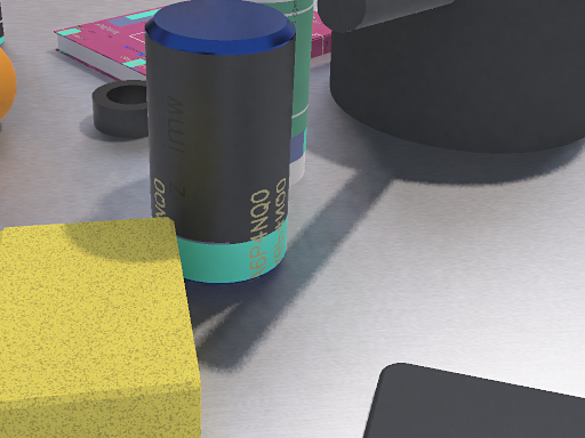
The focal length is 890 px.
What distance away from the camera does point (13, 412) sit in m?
0.294

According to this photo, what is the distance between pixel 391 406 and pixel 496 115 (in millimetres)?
259

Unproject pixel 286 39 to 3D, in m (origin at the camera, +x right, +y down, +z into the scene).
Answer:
(-0.003, -0.076, 0.376)

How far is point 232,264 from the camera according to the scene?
1.355 ft

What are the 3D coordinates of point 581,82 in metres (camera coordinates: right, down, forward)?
(0.180, -0.085, 0.554)

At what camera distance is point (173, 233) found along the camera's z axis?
0.388 metres

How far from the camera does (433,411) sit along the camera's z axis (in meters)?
0.344

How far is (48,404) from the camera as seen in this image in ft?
0.971

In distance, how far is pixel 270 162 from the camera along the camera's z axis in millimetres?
397

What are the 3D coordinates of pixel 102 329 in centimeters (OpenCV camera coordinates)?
(-6.9, 4.0, 32.8)

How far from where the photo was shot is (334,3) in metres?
0.367

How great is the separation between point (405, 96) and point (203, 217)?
208 millimetres

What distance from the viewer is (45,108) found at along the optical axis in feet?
1.937

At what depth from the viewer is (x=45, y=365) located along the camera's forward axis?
0.309 m
